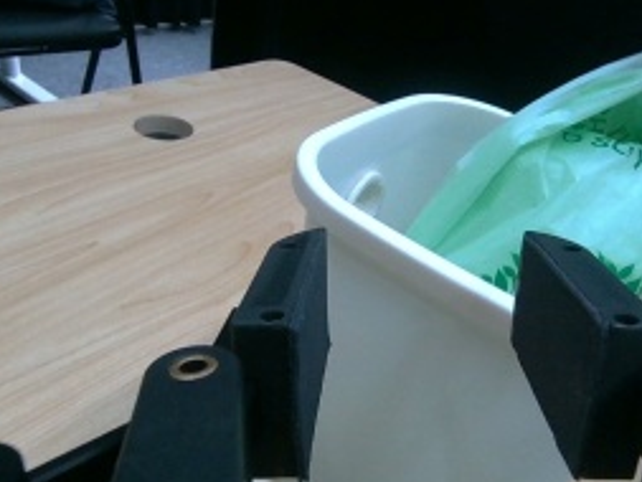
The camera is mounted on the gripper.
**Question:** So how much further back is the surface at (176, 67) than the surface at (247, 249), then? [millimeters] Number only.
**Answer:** 1855

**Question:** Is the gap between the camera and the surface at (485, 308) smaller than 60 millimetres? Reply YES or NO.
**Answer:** NO

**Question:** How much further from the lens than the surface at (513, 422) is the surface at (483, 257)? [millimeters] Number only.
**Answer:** 44

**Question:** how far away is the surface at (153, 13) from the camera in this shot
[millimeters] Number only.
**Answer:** 2459

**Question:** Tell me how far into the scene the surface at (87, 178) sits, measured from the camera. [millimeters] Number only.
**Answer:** 415

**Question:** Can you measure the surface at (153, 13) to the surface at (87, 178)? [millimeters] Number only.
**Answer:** 2308

